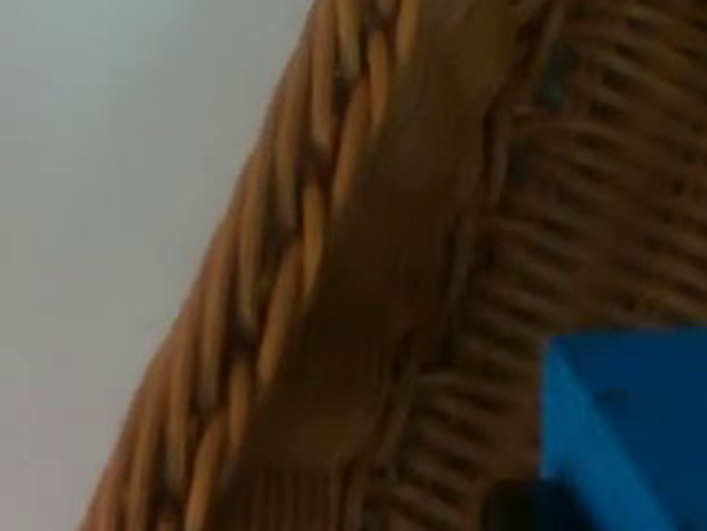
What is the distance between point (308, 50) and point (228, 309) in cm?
3.7

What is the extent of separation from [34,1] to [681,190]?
119mm

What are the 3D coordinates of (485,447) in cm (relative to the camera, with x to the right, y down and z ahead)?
(2.1, 3.0, 22.5)

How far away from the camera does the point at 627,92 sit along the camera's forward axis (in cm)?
23.7

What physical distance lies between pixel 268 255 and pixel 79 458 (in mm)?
73

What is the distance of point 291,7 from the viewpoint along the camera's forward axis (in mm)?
247

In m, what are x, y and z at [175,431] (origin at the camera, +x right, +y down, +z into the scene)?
(-0.022, 0.020, 0.169)

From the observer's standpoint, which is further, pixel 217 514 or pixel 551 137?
pixel 551 137

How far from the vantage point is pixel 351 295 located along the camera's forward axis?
0.20m

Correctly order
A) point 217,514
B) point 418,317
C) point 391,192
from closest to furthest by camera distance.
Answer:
point 217,514, point 391,192, point 418,317

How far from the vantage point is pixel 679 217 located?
0.23m

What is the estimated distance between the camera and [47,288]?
0.24 m

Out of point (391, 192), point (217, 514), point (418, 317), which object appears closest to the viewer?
point (217, 514)

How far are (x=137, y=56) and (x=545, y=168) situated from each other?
0.248 feet

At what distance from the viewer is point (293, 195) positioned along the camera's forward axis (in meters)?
0.18

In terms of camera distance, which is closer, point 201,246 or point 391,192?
point 391,192

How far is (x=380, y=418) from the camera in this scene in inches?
8.73

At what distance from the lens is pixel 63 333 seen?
23.5cm

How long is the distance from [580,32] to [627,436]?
14.5cm

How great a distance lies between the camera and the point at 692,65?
238 mm

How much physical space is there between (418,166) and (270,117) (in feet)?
0.11

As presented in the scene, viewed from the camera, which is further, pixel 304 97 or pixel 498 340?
pixel 498 340

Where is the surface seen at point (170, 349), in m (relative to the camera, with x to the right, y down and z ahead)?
(-0.023, 0.011, 0.174)
